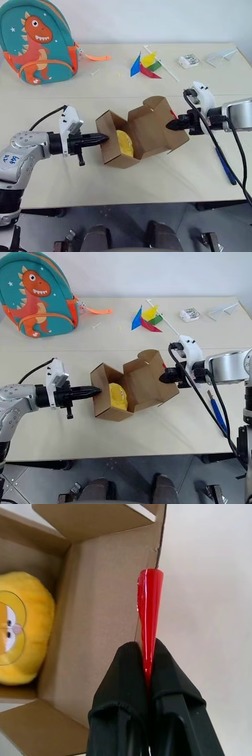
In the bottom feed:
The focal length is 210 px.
1. Out of the red tape near (149, 616) and the spot at (104, 534), which one is the farther away? Tell me briefly.
Probably the spot at (104, 534).
2. Out of the spot at (91, 665) and the spot at (65, 543), which one is the farther away? Tell me briefly.
Probably the spot at (65, 543).
3. Out of the spot at (91, 598) and the spot at (112, 513), which one is the farther away? Tell me briefly.
Probably the spot at (91, 598).
4. How far back from the lens is the spot at (81, 685)? (Unit: cm) Tell me briefly.
Maybe 14.6 cm.
5. Guess how far the spot at (23, 718) is from the lens. (Unit: cm) Tell me briefly.
13.9 cm, roughly.
6. The red tape near (149, 616) from the spot at (112, 513), distance? (Unit: cm) Tell me briefly.
7.9 cm
7. I want to know how far the spot at (81, 685) is from the spot at (91, 598). (Unit: cm) Tell me briefly.
Roughly 6.3 cm in a straight line.
